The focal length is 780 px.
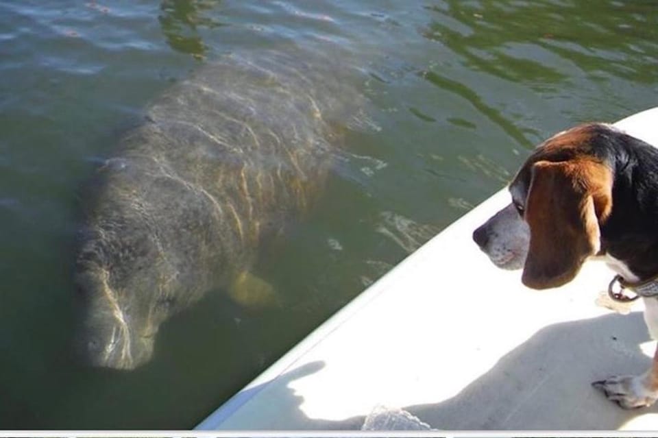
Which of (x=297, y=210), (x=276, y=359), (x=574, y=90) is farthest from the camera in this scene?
(x=574, y=90)

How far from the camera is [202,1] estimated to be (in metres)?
8.15

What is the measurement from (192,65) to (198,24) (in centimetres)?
98

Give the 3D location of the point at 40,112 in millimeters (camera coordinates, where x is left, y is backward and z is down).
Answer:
(2252, -6055, -833)

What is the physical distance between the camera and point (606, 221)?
2.60 meters

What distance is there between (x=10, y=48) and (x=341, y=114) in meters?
3.11

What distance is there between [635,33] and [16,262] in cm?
654

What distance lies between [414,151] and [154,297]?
8.00 feet

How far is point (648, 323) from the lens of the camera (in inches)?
122

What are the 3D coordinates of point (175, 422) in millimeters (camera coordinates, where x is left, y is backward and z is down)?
(796, -4039, 1058)

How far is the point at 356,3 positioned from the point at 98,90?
3.17 metres

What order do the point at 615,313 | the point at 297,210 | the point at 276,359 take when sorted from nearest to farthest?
the point at 615,313, the point at 276,359, the point at 297,210

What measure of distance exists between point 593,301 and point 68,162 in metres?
3.68

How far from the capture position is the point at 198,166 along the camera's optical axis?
516 centimetres

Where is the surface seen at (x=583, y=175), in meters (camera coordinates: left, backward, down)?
(-0.81, -2.46, -0.14)

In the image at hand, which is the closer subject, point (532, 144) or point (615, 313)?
point (615, 313)

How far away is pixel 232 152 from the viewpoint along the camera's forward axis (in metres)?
5.35

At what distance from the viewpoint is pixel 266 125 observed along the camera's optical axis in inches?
223

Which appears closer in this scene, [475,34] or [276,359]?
[276,359]

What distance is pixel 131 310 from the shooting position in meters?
4.34

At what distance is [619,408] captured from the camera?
127 inches

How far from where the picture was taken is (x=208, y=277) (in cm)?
473

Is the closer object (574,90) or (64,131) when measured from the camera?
(64,131)
